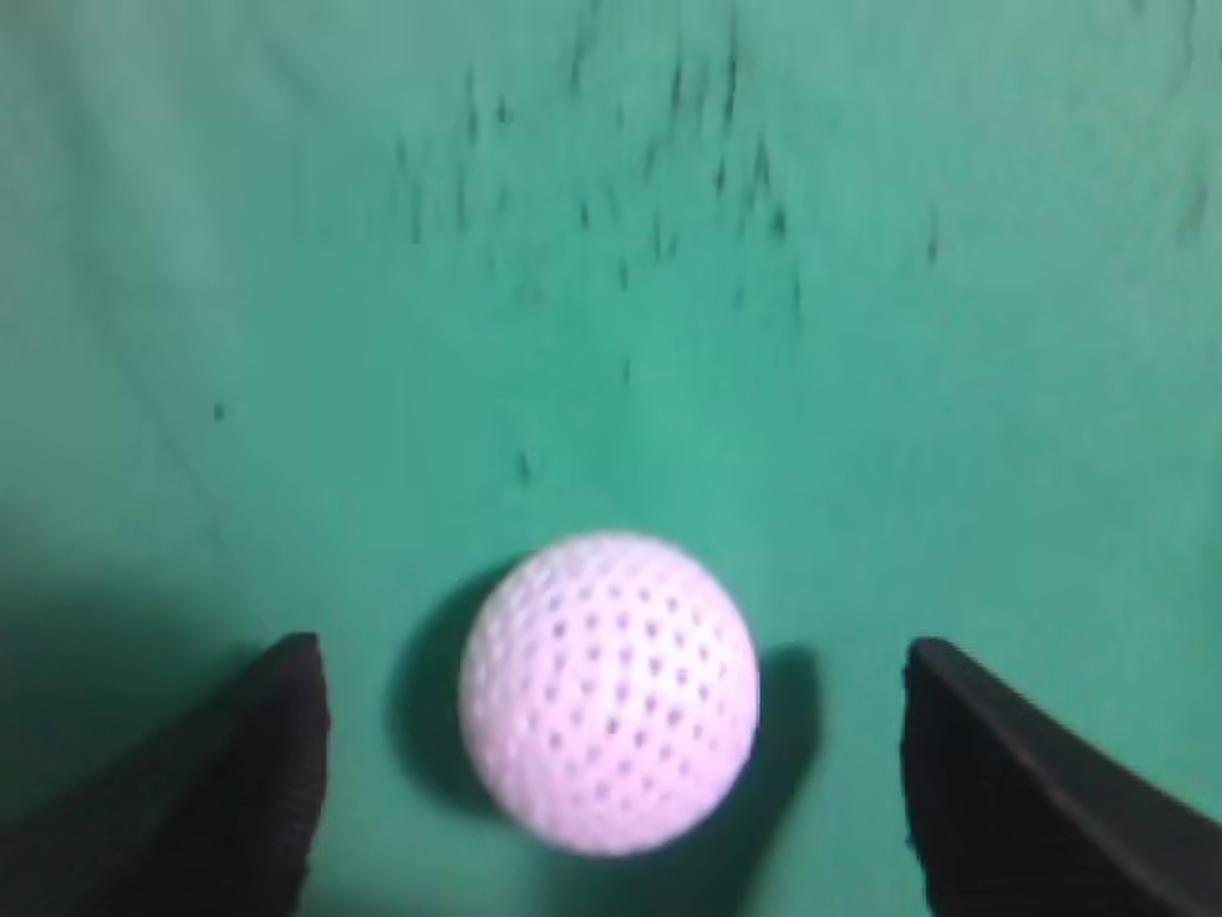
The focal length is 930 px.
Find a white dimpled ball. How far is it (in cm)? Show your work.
Position in the image: (608, 690)
Edges: (609, 533), (609, 854)
Apparent size = 854 - 533 = 321 px
Real size ~ 4.2 cm
Depth = focal length * real size / apparent size = 930 * 4.2 / 321 = 12.2 cm
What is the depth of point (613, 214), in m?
0.137
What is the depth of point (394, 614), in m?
0.151
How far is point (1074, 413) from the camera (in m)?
0.138
